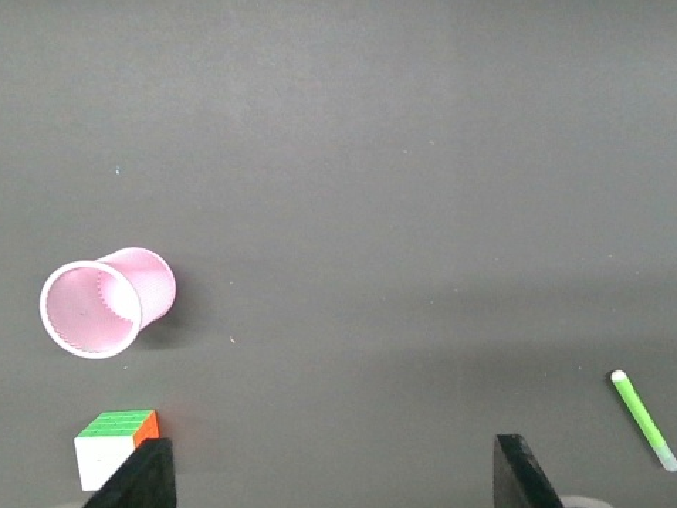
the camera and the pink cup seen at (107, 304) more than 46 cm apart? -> Yes
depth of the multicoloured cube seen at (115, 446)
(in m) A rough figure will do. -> About 0.57 m
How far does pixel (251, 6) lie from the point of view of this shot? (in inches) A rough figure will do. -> About 21 in
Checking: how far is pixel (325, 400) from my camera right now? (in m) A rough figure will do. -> About 0.60 m
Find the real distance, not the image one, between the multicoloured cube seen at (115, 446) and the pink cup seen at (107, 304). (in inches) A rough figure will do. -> About 6 in
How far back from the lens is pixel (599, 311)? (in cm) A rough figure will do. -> About 56 cm
